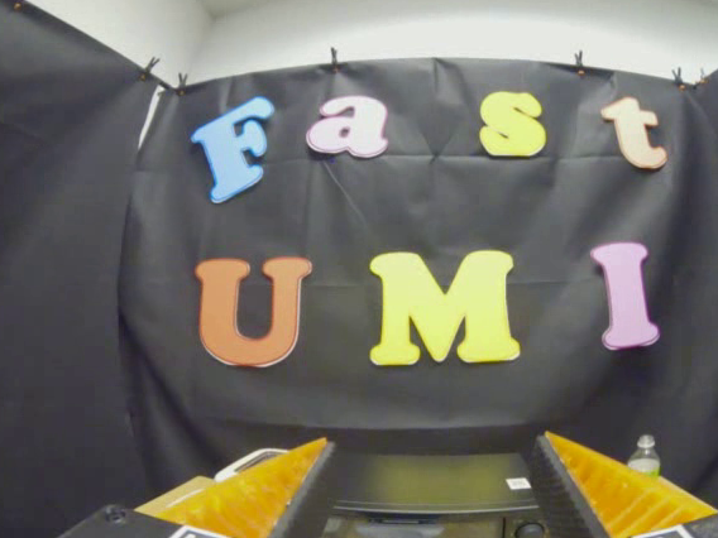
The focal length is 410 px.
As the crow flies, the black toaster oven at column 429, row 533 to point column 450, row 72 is 1.311 m.
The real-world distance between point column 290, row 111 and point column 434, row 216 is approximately 0.591 m.
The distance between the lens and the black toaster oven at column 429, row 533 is 0.382 m.
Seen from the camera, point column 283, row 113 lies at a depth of 1.141 m.
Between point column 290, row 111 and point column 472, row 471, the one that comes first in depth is point column 472, row 471.
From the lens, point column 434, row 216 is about 0.977 m away.
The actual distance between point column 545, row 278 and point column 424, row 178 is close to 0.419 m.
